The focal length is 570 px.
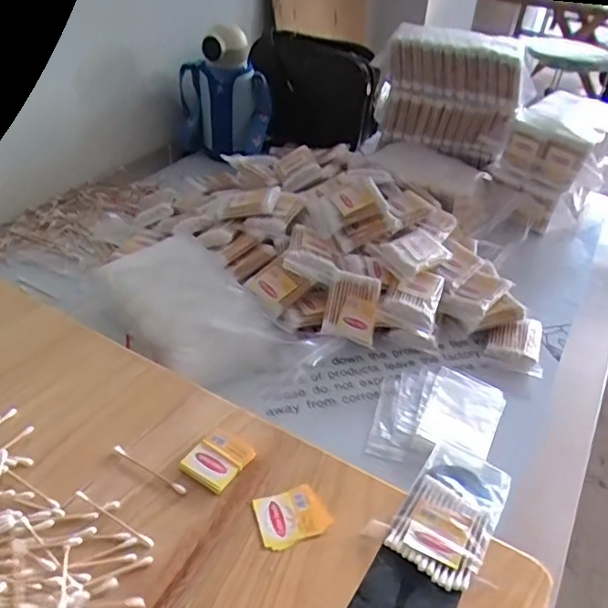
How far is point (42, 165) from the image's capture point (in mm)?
948

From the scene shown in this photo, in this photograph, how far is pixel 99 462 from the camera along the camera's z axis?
1.469ft

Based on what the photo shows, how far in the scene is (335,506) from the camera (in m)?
0.433

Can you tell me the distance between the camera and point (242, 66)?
3.099 feet

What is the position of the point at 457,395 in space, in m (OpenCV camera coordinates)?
(0.161, 0.096, 0.595)

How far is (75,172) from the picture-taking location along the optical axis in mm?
961

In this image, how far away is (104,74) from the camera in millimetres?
892

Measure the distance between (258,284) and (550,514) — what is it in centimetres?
37.8

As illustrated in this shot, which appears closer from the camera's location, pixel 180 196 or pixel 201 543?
pixel 201 543

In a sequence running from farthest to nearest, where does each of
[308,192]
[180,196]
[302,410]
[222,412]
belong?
1. [180,196]
2. [308,192]
3. [302,410]
4. [222,412]

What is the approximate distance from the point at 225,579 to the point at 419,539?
139mm

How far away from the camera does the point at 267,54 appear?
3.435 ft

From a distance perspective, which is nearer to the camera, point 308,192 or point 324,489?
point 324,489

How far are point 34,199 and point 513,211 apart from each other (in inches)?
30.89

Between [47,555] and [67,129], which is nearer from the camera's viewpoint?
[47,555]

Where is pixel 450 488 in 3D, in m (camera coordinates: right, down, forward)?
(0.115, 0.145, 0.448)

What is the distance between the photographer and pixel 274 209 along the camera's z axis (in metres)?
0.726

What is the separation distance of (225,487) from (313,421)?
0.157 meters

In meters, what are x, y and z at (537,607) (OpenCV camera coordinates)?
(0.156, 0.204, 0.382)

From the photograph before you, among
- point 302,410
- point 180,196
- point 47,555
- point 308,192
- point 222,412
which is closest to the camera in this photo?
point 47,555

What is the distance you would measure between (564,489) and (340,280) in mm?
309

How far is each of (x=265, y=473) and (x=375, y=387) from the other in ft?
0.645

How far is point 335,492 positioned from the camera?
444 mm
